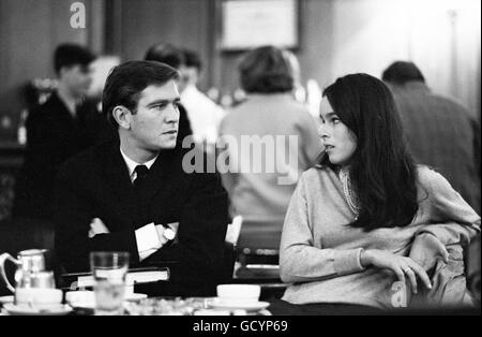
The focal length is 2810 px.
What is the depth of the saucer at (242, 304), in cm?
578.6
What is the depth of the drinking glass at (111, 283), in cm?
564.3
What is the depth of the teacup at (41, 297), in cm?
574.5
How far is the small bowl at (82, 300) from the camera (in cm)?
590.3
